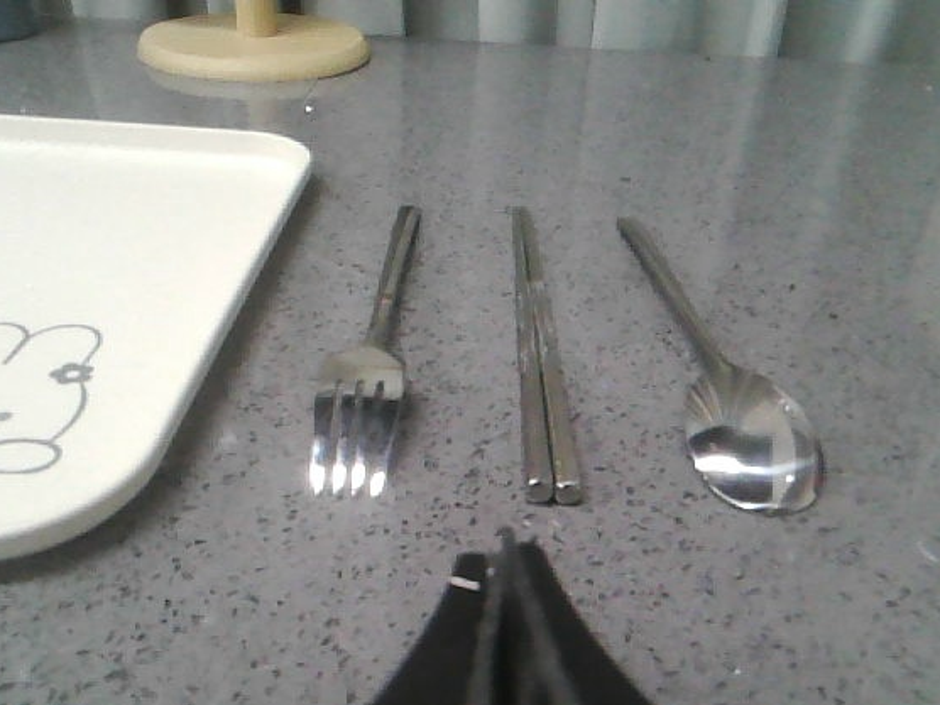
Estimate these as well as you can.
If sunlight bounced off a mirror at the spoon at pixel (754, 447) and landed on the fork at pixel (360, 379), which way in the frame would the reflected light travel, right or left?

Left.

If a robot misplaced the spoon at pixel (754, 447) onto the fork at pixel (360, 379)'s location, which direction in the image fixes it, right or left?

Right.

